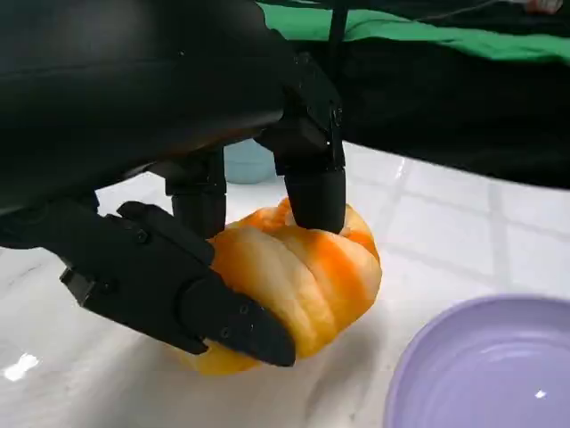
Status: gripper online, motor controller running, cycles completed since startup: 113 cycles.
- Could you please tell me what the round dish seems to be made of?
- It seems to be made of plastic.
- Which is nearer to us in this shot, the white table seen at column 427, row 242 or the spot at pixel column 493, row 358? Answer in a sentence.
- That would be the spot at pixel column 493, row 358.
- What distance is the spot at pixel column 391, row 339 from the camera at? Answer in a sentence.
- It's roughly 19.3 cm from the lens.
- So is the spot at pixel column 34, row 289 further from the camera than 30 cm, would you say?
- Nope.
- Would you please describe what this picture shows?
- A black robotic hand is gripping an orange and yellow object that looks like a bread roll above a shiny white surface, with a purple dish nearby and black and green material in the background.
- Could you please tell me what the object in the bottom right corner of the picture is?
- It is a light purple plate or shallow bowl.
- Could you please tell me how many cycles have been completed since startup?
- 113 cycles
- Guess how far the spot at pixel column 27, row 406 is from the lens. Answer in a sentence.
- The camera is 14.9 cm from the spot at pixel column 27, row 406.
